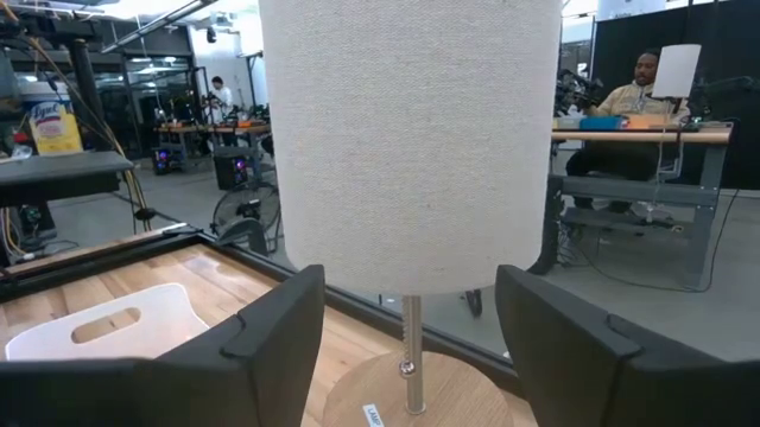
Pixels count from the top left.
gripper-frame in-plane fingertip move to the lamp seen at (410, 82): 0.3 centimeters right / 5.1 centimeters up
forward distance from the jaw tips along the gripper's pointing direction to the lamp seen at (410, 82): 8.5 centimeters
